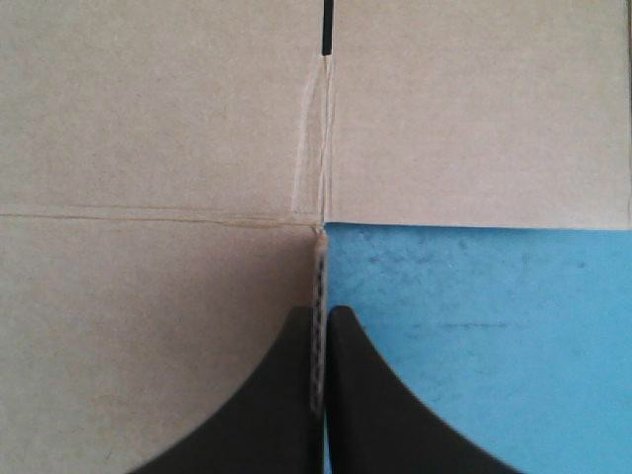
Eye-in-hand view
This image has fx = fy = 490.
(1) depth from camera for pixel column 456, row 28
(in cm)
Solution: 19.4
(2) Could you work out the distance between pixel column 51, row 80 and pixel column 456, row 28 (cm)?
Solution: 15.4
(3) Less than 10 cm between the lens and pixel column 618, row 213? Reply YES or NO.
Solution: NO
